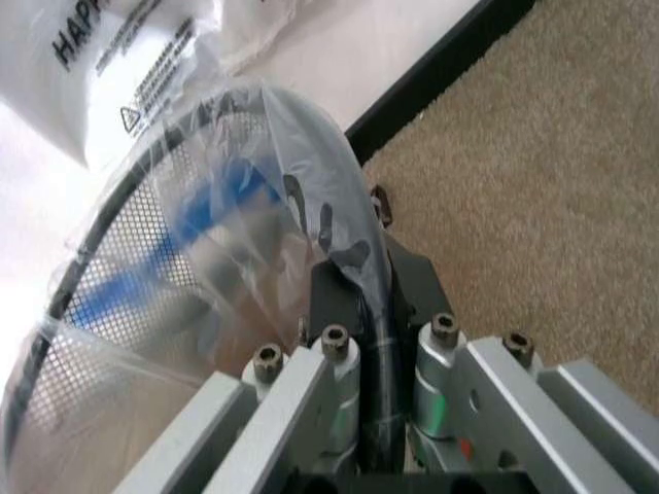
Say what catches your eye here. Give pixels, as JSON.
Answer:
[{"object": "garbage bag", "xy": [206, 237]}]

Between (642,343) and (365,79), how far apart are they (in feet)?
1.023

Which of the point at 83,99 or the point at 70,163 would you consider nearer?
the point at 83,99

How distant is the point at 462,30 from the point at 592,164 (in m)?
0.170

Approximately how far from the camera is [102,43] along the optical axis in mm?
300

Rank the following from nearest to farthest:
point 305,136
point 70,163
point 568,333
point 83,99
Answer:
point 305,136 → point 568,333 → point 83,99 → point 70,163

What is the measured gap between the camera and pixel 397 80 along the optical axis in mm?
403

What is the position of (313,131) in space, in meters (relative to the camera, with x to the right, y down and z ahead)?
(-0.004, -0.031, 0.115)

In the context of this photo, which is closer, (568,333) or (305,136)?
(305,136)

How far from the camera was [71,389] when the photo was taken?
19.3 centimetres

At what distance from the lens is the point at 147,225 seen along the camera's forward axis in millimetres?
188

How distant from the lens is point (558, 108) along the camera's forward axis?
33.0 centimetres

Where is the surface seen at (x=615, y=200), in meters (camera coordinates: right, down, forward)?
(0.244, -0.032, 0.281)

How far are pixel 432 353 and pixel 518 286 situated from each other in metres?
0.265

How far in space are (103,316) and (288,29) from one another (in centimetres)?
25.6

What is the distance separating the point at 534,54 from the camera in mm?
359

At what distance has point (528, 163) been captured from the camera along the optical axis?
1.090ft

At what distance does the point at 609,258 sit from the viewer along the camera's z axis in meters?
0.271
